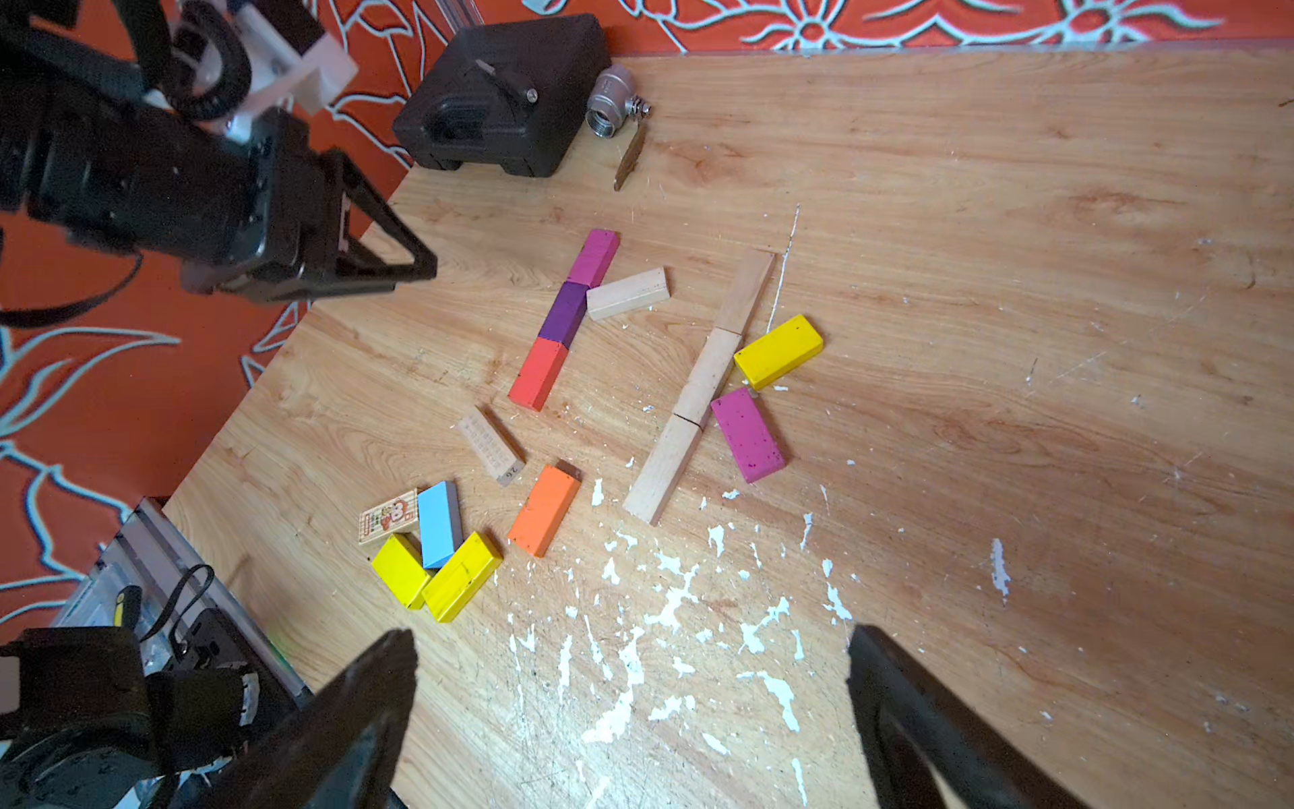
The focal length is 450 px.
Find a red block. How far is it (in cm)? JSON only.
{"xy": [546, 358], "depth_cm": 41.0}
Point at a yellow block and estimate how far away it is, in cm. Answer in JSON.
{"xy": [788, 346], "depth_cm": 34.0}
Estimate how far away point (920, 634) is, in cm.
25.8
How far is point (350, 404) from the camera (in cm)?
48.5
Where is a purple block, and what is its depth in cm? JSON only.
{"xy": [563, 318], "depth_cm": 42.2}
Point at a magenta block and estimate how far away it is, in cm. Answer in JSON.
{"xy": [757, 453], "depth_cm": 31.4}
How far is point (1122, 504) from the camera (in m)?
0.253
